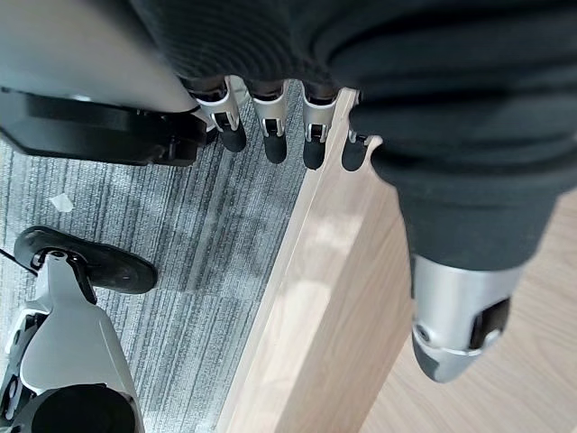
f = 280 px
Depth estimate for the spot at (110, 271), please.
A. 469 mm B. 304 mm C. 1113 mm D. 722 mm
A
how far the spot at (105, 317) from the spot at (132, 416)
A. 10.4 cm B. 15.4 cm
B
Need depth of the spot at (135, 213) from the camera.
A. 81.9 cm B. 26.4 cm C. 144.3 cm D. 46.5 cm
D
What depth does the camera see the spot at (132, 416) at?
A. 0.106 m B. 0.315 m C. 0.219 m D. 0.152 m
C
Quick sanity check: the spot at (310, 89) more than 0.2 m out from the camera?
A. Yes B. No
B
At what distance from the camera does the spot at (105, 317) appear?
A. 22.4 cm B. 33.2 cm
B
